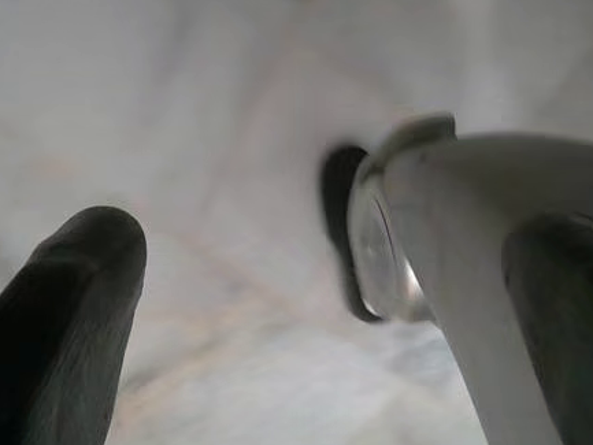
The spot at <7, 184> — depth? 23.4 in
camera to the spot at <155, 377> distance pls 24.7 in
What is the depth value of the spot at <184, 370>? 24.7 in
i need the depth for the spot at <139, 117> 23.0 in
